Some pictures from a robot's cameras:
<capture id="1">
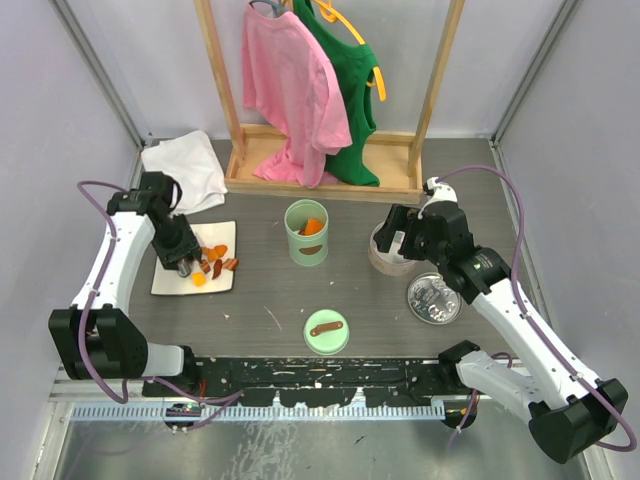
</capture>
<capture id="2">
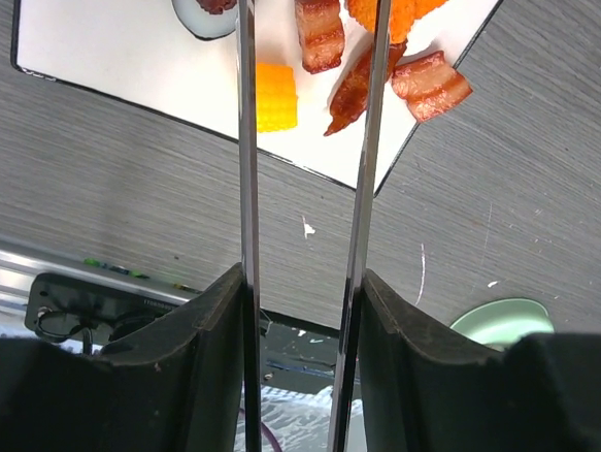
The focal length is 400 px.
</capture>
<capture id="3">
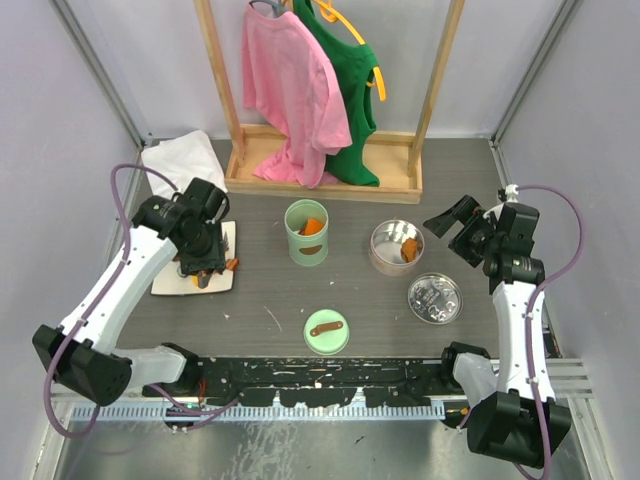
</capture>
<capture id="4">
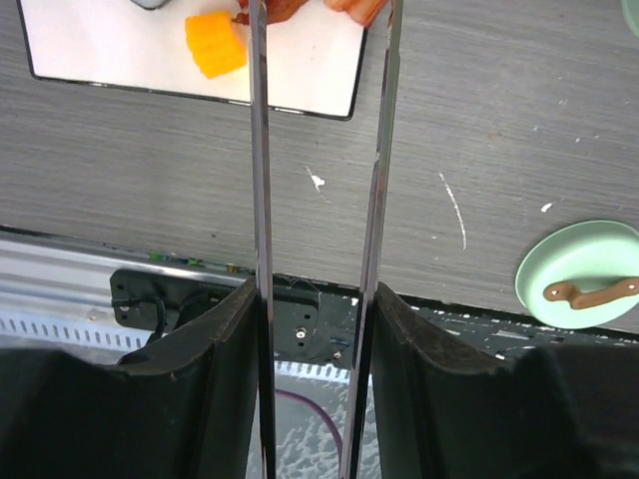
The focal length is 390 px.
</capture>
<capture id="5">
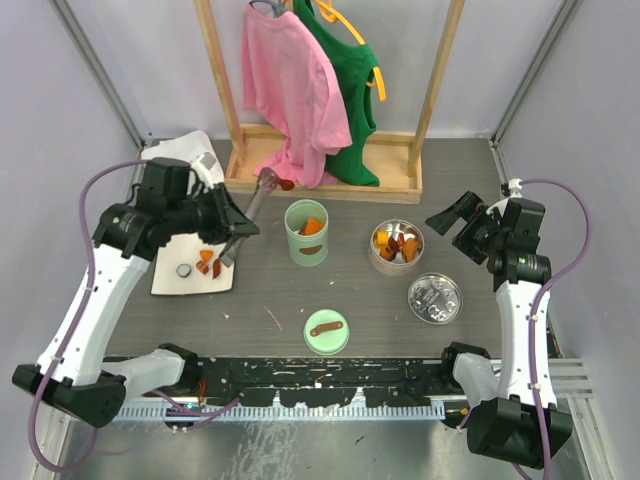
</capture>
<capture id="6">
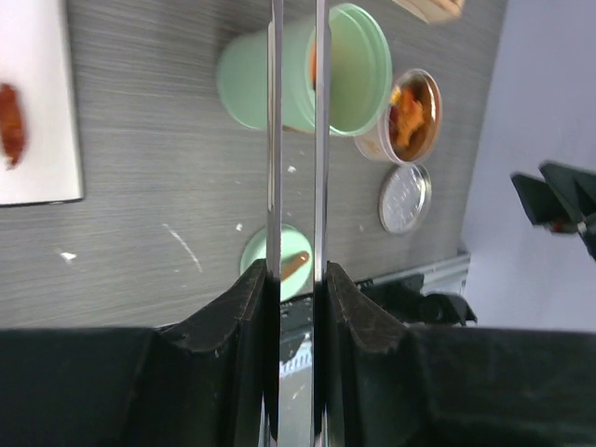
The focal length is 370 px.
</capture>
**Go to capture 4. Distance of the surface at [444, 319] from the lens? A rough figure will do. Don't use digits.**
thirty-nine centimetres

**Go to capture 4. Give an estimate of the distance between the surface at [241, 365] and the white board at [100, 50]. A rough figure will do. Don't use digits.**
twenty-four centimetres

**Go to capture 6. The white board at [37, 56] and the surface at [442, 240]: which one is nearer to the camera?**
the white board at [37, 56]

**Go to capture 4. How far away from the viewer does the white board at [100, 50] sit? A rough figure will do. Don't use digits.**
twenty-five centimetres

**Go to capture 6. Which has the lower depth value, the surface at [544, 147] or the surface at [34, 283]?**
the surface at [34, 283]

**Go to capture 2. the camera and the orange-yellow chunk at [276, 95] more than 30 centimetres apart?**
no

